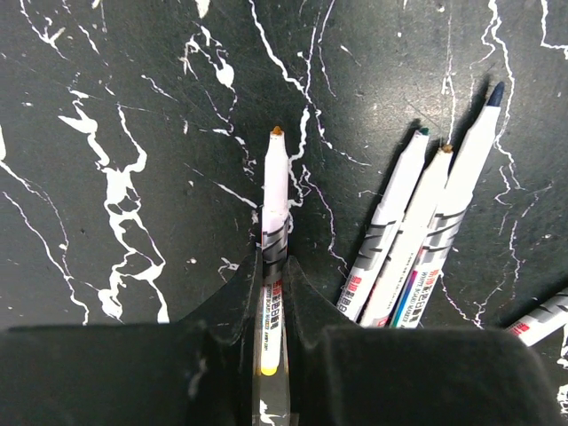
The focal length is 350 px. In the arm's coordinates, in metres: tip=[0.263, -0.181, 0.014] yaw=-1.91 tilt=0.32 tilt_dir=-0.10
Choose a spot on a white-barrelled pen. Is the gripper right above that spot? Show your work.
White-barrelled pen: at (275, 208)
Where the gripper would land: (273, 258)
Error right in the image ≈ 0.001 m
Error up in the image ≈ 0.028 m
Image right, in the arm's axes = (cos(yaw), sin(yaw)) = (cos(-1.91), sin(-1.91)) = (-0.333, -0.943)
Image up, in the arm's axes = (-sin(yaw), cos(yaw)) = (0.943, -0.333)
Move = error right × image right + error up × image up = 0.001 × (-0.333, -0.943) + 0.028 × (0.943, -0.333) = (0.026, -0.010) m
New position = tip + move = (0.263, -0.181) + (0.026, -0.010) = (0.289, -0.191) m
Distance to move = √(0.026² + (-0.010)²) = 0.028 m
Lined up (within 0.02 m)? 0.028 ≥ 0.02, so no
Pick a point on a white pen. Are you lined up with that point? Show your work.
White pen: at (387, 217)
Where the gripper would land: (273, 258)
Error right in the image ≈ 0.042 m
Error up in the image ≈ 0.029 m
Image right, in the arm's axes = (cos(yaw), sin(yaw)) = (cos(-1.91), sin(-1.91)) = (-0.333, -0.943)
Image up, in the arm's axes = (-sin(yaw), cos(yaw)) = (0.943, -0.333)
Move = error right × image right + error up × image up = 0.042 × (-0.333, -0.943) + 0.029 × (0.943, -0.333) = (0.013, -0.049) m
New position = tip + move = (0.263, -0.181) + (0.013, -0.049) = (0.276, -0.230) m
Distance to move = √(0.013² + (-0.049)²) = 0.051 m
Lined up (within 0.02 m)? 0.051 ≥ 0.02, so no
